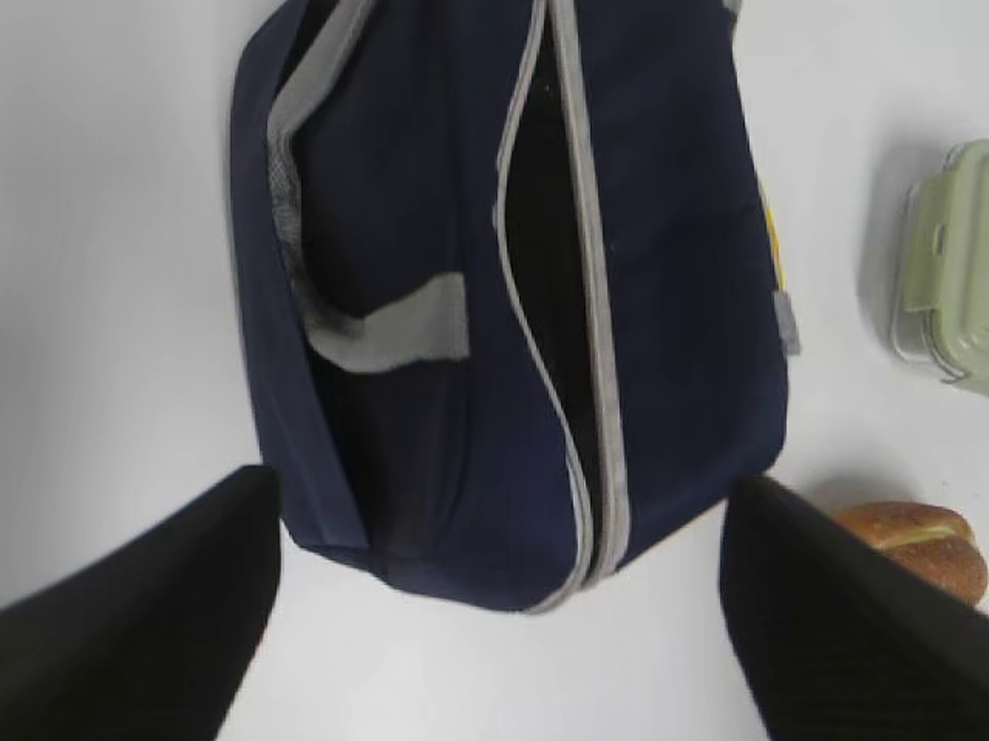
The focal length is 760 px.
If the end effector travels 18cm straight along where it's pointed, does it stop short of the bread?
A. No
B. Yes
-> B
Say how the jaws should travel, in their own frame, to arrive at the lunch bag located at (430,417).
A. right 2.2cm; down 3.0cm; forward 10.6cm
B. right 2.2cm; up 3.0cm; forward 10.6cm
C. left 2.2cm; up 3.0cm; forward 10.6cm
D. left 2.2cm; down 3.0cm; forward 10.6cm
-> D
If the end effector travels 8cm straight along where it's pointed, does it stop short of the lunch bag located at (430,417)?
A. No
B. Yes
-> B
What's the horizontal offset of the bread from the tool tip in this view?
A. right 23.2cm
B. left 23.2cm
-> A
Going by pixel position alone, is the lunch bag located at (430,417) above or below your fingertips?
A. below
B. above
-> B
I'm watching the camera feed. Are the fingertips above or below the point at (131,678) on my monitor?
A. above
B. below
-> A
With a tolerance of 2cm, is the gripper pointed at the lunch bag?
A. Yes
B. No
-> B
